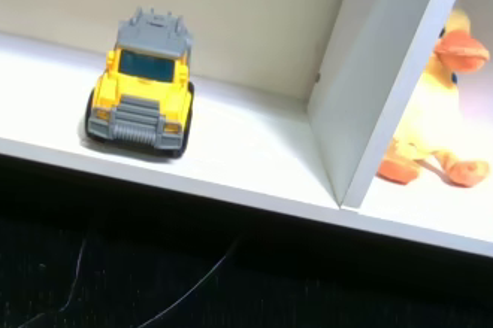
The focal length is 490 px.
Would a person facing the camera see the yellow truck to the left of the yellow duck plush?
Answer:
No
If air were blown at the yellow duck plush from the photo's middle outward, which way would the yellow duck plush be pushed, left or right?
Answer:
Right
To centre the yellow truck in a zoomed-in view, which direction should the image itself be dragged, right or left?
Answer:
Right
